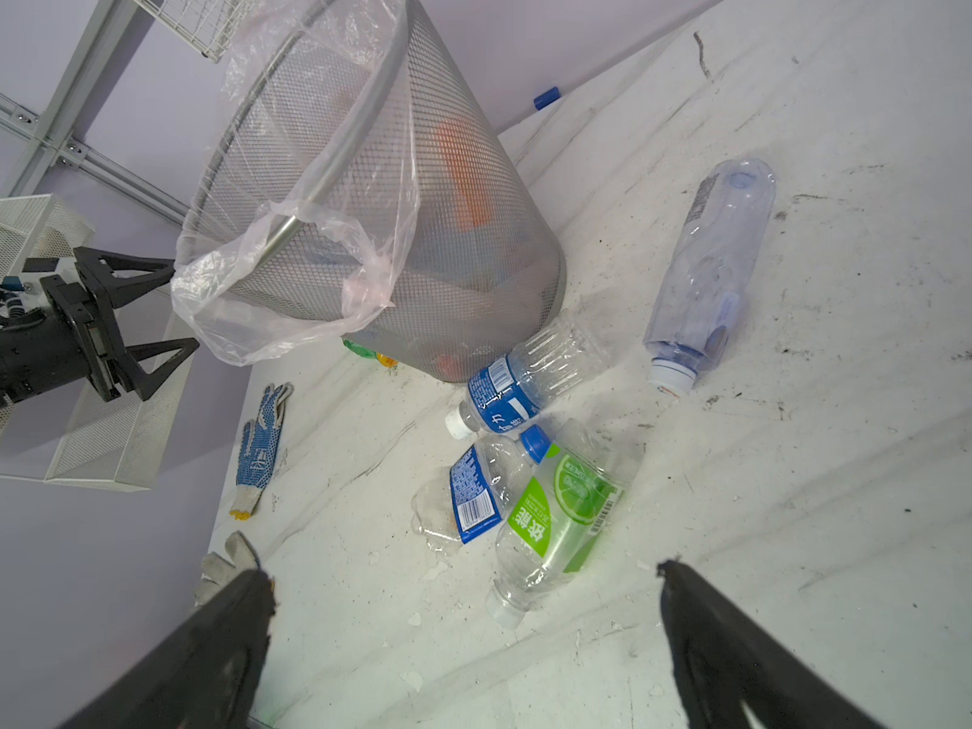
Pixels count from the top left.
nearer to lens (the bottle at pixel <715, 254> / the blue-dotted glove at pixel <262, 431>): the bottle
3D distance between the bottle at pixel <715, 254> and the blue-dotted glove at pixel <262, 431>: 68.8 centimetres
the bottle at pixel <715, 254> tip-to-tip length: 18.5 centimetres
